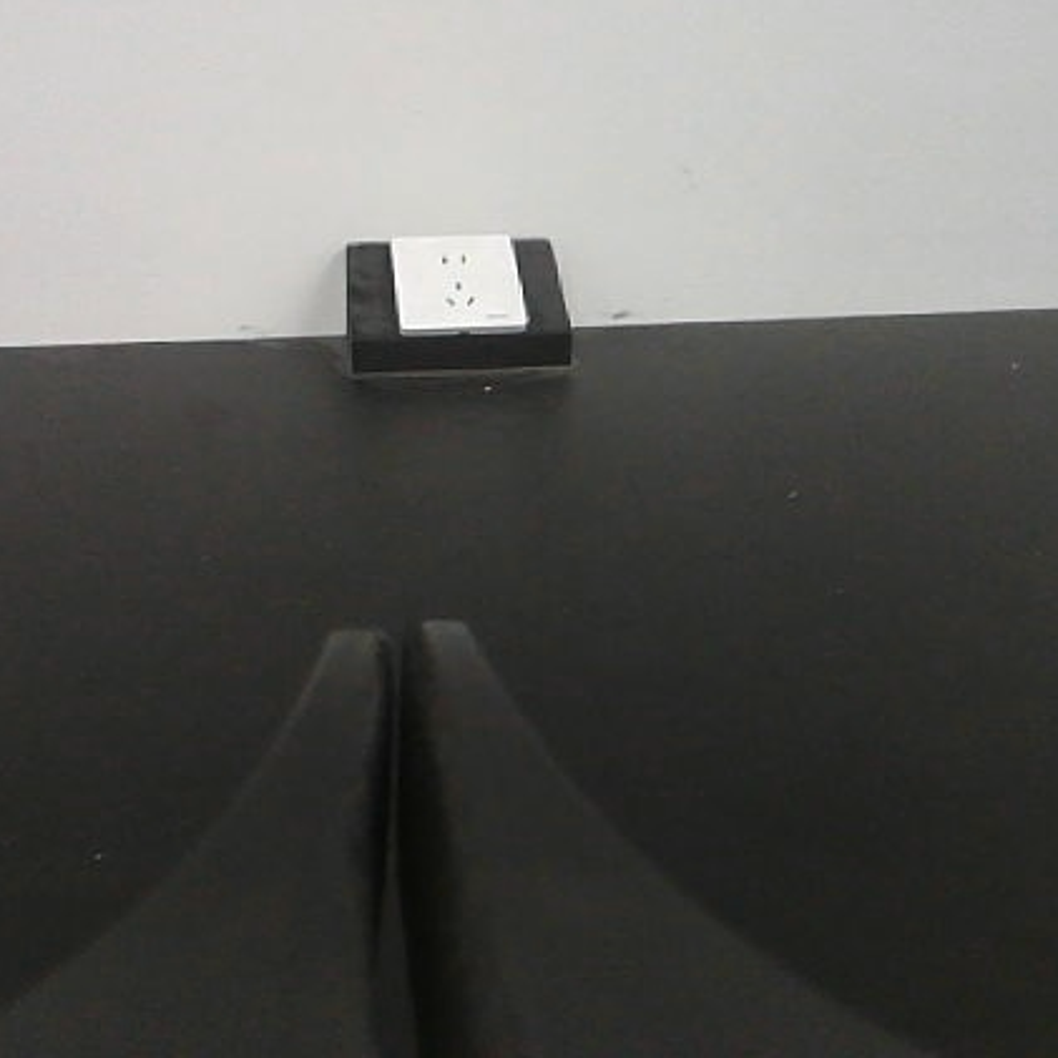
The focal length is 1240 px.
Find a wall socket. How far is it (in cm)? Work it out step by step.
Location: (458, 285)
Edge pixels: (396, 286), (522, 283)
Span in the image = sqrt((522 - 396)^2 + (286 - 283)^2) = 126 px
True span ≈ 8.5 cm
Distance = focal length * true span / span in the image = 1240 * 8.5 / 126 = 83.7 cm
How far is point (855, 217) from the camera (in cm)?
90.3
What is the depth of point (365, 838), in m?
0.082
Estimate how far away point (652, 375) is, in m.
0.803
